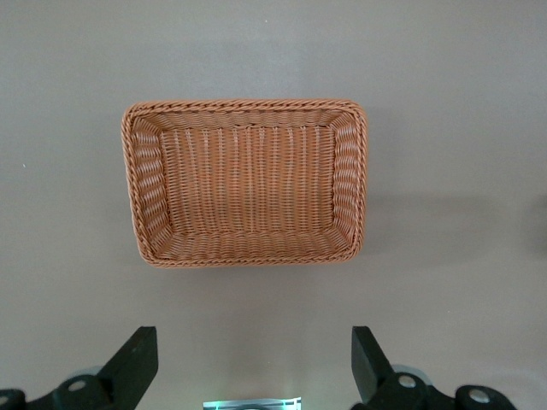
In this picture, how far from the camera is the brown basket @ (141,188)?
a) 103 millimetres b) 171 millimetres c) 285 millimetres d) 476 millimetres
d)
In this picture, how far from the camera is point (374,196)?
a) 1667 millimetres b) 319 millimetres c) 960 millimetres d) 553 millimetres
d)
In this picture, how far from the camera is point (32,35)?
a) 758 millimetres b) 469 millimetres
b)
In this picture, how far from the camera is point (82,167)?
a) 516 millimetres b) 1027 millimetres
a)
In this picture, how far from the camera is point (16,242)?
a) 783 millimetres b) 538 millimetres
b)
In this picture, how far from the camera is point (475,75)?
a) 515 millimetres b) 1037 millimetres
a)
